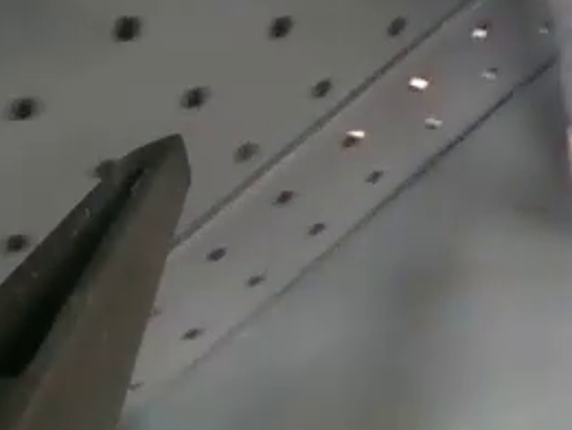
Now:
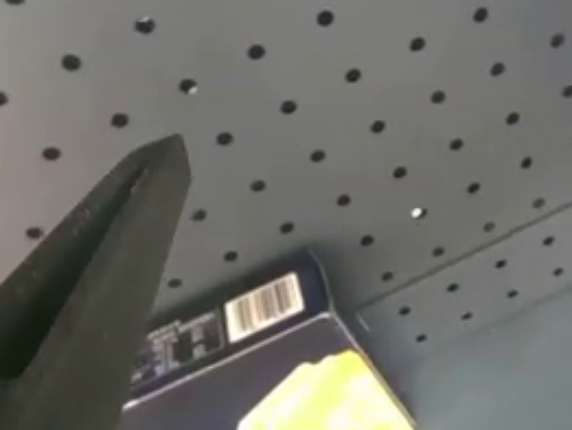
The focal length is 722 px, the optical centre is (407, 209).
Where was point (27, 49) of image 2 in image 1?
out of view
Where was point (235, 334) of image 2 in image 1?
out of view
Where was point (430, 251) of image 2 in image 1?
hidden
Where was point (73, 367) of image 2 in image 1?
on the gripper
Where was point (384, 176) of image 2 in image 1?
out of view
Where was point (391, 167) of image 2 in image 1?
out of view
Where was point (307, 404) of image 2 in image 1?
out of view
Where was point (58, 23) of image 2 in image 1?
out of view
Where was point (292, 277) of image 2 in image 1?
out of view
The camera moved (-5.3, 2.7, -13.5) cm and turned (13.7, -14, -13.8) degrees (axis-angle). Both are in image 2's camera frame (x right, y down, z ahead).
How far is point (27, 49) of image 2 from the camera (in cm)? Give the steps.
Same point in image 1: out of view, so can't triangulate
Depth ≈ 20.4 cm
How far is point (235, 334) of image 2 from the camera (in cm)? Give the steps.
Same point in image 1: out of view, so can't triangulate
Depth ≈ 26.3 cm
